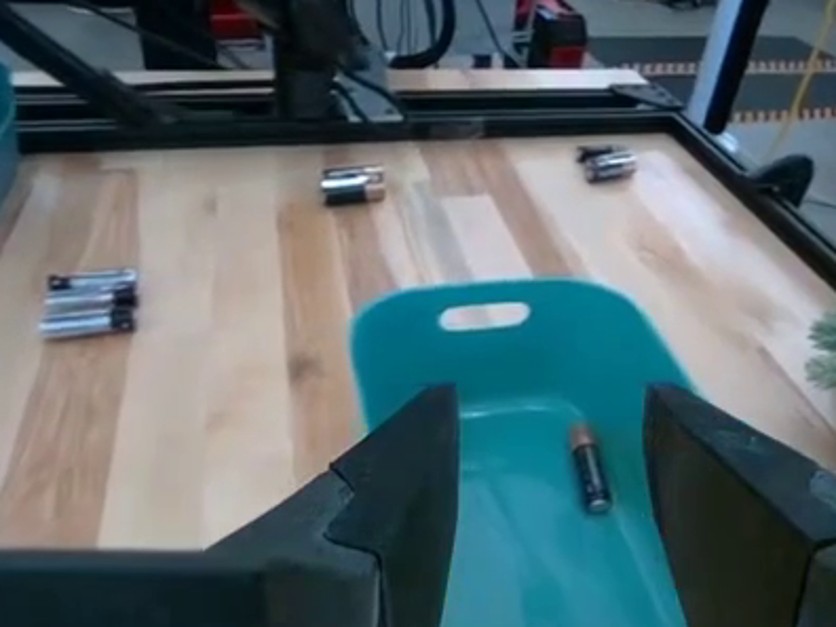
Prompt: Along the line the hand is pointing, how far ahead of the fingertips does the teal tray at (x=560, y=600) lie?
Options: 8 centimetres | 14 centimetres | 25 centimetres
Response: 14 centimetres

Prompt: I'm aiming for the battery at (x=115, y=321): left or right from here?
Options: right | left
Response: left

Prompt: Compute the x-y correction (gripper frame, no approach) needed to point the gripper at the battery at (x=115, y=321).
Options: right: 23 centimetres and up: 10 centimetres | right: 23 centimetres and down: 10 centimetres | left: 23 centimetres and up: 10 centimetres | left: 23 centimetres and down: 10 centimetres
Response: left: 23 centimetres and down: 10 centimetres

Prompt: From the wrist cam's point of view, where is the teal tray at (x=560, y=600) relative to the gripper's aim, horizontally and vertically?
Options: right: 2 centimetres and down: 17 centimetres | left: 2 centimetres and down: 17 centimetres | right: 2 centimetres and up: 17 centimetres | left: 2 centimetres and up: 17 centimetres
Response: right: 2 centimetres and down: 17 centimetres

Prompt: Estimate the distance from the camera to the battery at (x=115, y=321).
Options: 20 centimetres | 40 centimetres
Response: 40 centimetres

